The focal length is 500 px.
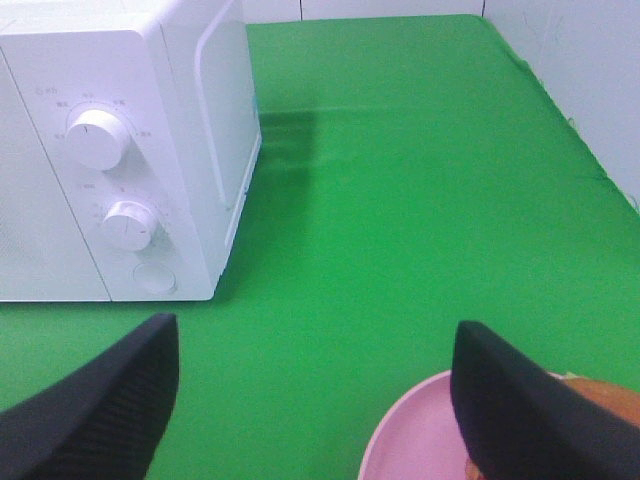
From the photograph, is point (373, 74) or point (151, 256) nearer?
point (151, 256)

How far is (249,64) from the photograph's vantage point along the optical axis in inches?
23.88

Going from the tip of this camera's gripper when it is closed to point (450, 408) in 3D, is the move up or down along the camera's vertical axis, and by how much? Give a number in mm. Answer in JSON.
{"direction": "down", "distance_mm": 101}

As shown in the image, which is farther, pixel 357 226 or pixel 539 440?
pixel 357 226

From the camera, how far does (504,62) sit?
0.832m

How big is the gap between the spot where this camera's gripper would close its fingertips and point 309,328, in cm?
31.6

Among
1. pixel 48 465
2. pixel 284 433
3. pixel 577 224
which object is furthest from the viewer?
pixel 577 224

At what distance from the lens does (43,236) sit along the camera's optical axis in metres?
0.408

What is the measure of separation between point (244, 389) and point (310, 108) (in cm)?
47.5

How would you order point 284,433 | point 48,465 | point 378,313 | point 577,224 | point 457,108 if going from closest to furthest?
point 48,465
point 284,433
point 378,313
point 577,224
point 457,108

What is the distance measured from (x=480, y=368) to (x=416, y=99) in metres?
0.690

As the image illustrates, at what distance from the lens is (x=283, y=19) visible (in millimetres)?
1096

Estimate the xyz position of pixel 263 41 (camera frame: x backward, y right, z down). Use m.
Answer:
(-0.981, -0.112, -0.352)

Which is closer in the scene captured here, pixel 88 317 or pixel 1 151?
pixel 1 151

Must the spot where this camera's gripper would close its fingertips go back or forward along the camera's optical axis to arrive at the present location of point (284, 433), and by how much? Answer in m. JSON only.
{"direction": "forward", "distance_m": 0.238}

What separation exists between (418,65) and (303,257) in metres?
0.493

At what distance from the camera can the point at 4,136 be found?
350 millimetres

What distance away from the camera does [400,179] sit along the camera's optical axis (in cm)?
59.6

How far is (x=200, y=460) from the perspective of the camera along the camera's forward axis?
0.347m

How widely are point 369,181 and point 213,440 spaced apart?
13.43 inches

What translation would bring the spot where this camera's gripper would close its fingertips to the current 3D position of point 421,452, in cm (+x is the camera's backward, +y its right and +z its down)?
(-21.4, 6.7, 12.2)

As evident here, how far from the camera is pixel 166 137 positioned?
0.346 metres

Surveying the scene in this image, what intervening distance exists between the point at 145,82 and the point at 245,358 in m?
0.225

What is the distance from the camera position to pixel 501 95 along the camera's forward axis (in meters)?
0.743

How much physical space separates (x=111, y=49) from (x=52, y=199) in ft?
0.454

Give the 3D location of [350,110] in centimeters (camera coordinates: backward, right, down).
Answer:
(-74.0, 4.4, -16.4)

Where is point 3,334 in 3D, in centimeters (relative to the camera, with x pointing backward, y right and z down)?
(-44.5, -28.0, 10.0)
